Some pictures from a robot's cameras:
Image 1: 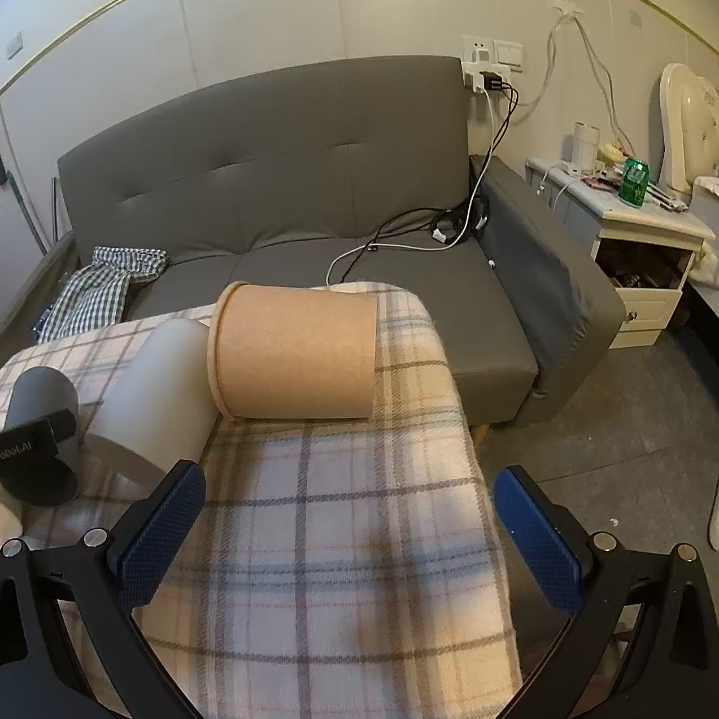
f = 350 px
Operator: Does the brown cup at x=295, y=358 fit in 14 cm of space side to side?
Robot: yes
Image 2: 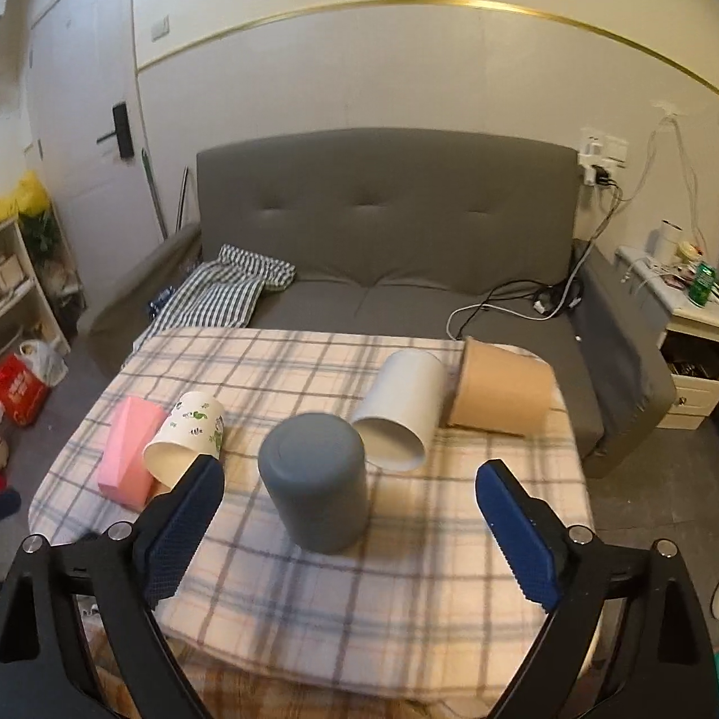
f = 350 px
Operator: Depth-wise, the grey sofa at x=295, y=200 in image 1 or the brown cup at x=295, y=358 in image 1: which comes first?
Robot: brown cup
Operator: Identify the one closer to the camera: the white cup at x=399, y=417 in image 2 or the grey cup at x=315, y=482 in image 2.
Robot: grey cup
